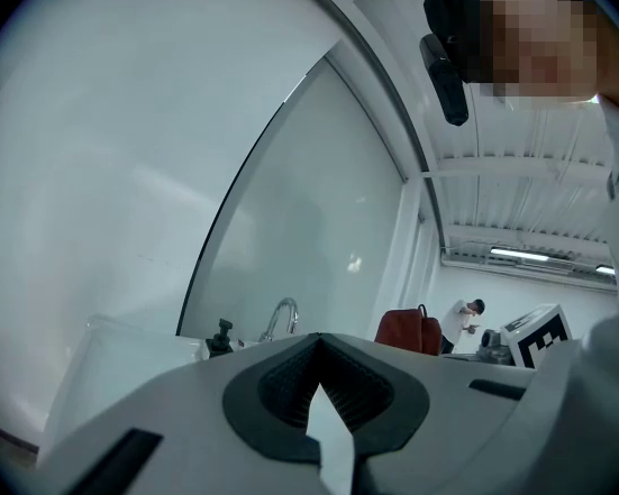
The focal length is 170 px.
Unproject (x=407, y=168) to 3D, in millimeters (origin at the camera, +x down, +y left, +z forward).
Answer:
(-909, -1104, 1676)

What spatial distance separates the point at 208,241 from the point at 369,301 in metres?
1.341

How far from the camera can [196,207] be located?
413 mm

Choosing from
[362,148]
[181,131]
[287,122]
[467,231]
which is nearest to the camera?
[181,131]

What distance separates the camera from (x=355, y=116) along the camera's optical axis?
1.103 meters

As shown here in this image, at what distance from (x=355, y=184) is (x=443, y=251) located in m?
3.807

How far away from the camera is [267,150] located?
2.280 ft

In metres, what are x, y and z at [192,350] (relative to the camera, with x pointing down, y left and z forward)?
(0.285, 0.330, 0.375)

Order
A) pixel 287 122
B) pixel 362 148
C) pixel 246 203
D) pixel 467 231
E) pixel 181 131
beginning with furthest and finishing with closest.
pixel 467 231, pixel 362 148, pixel 287 122, pixel 246 203, pixel 181 131

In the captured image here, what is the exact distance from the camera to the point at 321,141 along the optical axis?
89.9 centimetres

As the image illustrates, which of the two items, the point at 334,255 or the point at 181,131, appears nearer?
the point at 181,131

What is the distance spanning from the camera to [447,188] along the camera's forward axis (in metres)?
1.978

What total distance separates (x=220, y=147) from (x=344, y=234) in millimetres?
846

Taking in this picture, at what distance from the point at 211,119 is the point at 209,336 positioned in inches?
30.17

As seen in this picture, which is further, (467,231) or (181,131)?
(467,231)

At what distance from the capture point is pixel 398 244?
163.5cm

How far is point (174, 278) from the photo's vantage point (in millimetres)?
385

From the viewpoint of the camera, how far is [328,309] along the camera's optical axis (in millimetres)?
1047

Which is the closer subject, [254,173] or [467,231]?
[254,173]

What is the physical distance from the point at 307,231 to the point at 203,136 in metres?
0.612

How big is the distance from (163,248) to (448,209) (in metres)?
3.450

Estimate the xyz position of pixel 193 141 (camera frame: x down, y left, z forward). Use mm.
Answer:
(-299, 325, 384)

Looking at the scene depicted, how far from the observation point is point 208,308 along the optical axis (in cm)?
57.7
